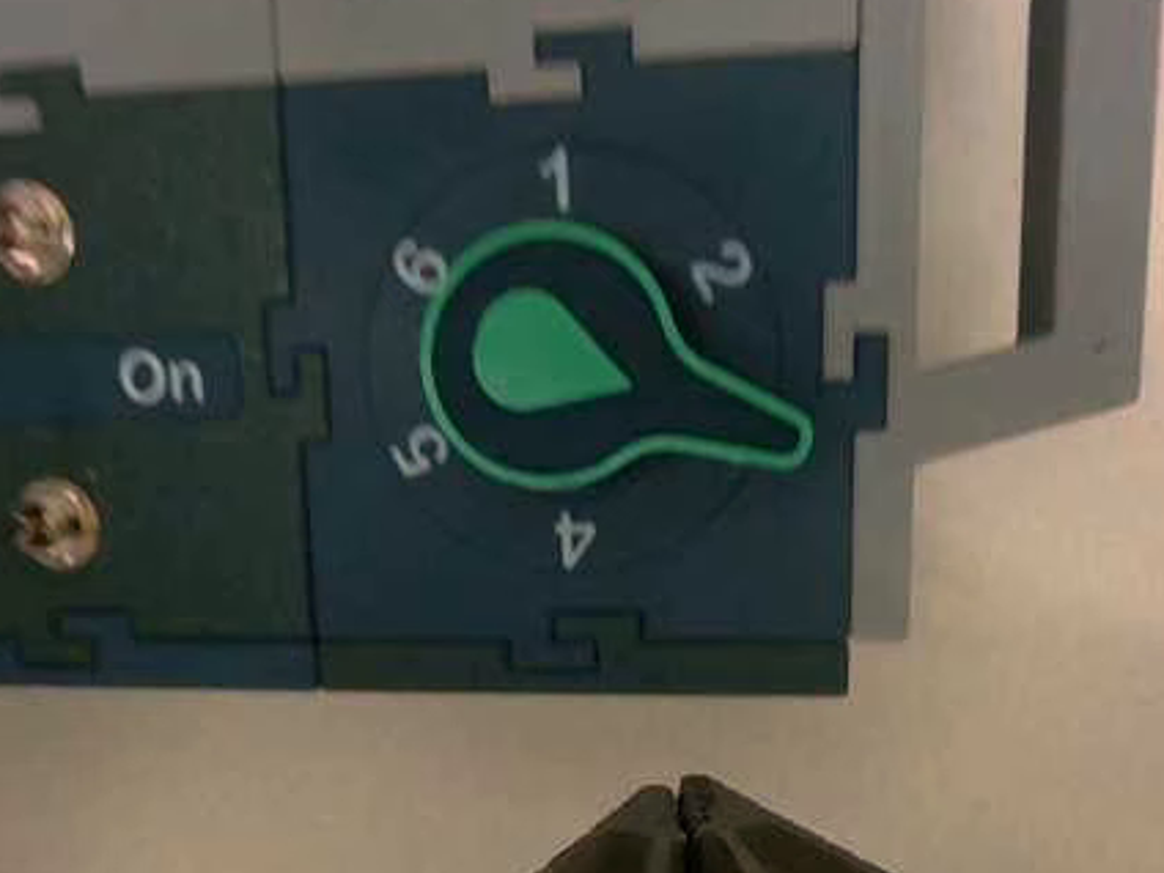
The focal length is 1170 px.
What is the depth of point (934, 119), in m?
0.271
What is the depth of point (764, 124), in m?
0.194
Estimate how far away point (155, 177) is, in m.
0.208
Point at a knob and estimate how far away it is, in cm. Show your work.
Location: (553, 358)
Edges: (513, 484), (676, 313)
Apparent size = √((676 - 513)² + (484 - 313)²) = 236 px
Physical size ≈ 3.7 cm
Distance = focal length × physical size / apparent size = 1170 × 3.7 / 236 = 18.3 cm
